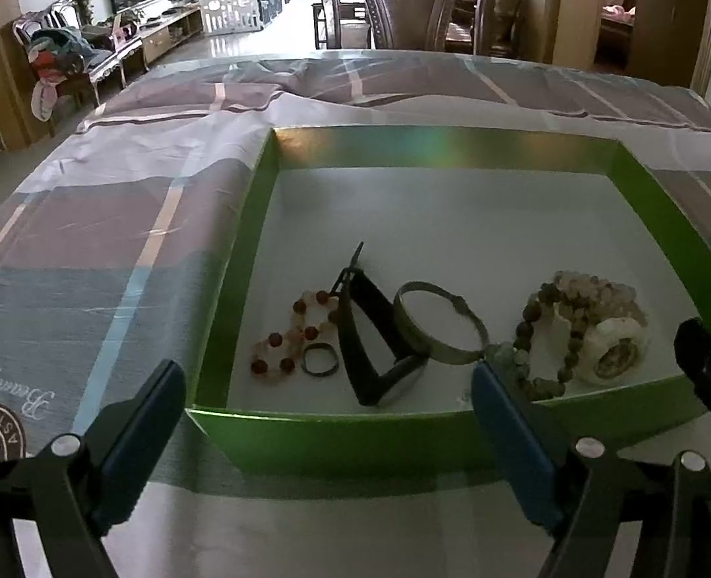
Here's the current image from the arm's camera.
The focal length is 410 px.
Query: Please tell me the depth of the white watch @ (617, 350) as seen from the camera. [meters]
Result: Close to 0.180 m.
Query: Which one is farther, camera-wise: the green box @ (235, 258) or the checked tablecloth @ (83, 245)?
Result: The checked tablecloth is the farther one.
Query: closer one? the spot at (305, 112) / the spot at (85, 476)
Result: Closer: the spot at (85, 476)
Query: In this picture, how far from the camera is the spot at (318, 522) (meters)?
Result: That's 0.159 m.
